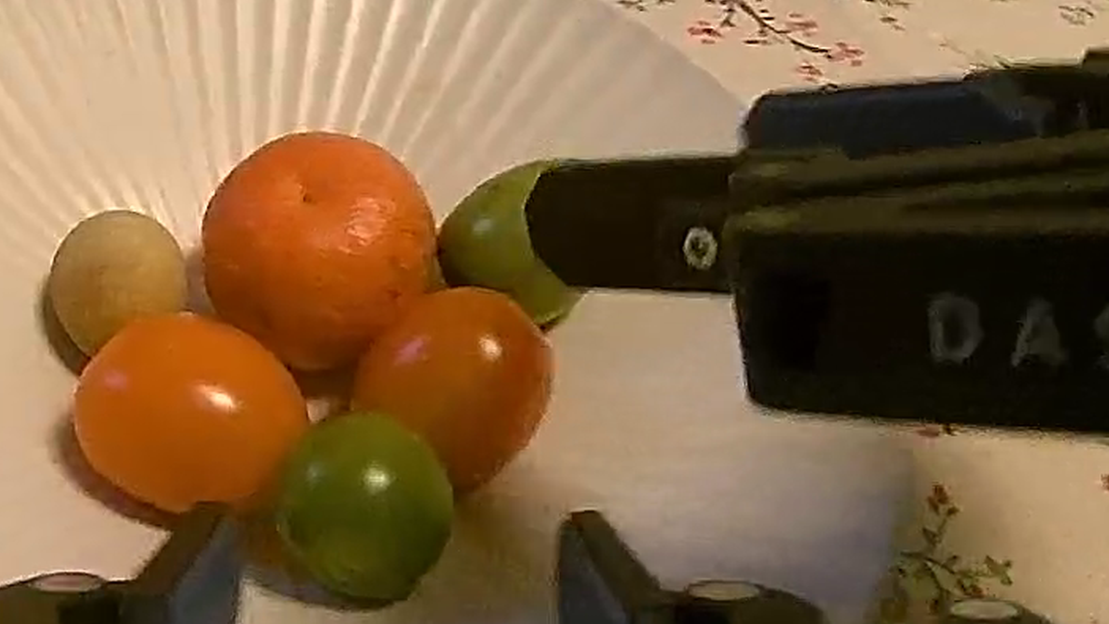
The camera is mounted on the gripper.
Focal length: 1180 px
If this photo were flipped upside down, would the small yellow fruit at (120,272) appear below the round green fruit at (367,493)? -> Yes
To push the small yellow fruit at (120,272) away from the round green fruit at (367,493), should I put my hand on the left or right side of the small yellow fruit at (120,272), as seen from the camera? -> Right
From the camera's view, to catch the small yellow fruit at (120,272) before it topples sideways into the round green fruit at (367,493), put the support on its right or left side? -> Right
